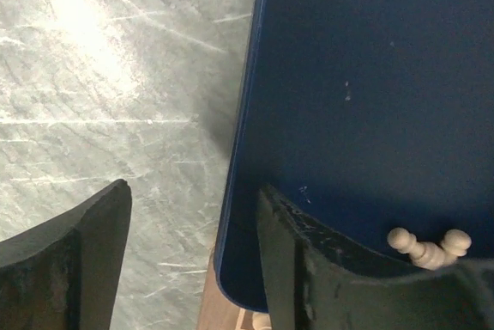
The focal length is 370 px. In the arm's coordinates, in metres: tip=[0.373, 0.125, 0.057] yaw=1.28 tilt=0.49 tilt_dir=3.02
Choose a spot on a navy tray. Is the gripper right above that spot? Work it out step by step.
Navy tray: at (404, 128)
Going straight down, the gripper lands at: (205, 139)
Gap right in the image ≈ 0.097 m
Gap up in the image ≈ 0.012 m
Image right, in the arm's axes = (cos(yaw), sin(yaw)) = (cos(1.28), sin(1.28)) = (0.287, 0.958)
Image up, in the arm's axes = (-sin(yaw), cos(yaw)) = (-0.958, 0.287)
Move = gap right × image right + gap up × image up = 0.097 × (0.287, 0.958) + 0.012 × (-0.958, 0.287) = (0.016, 0.096) m
Target = tip + move = (0.373, 0.125) + (0.016, 0.096) = (0.389, 0.221) m
Length of the move = √(0.016² + 0.096²) = 0.097 m
Lined up (within 0.02 m)? 0.097 ≥ 0.02, so no
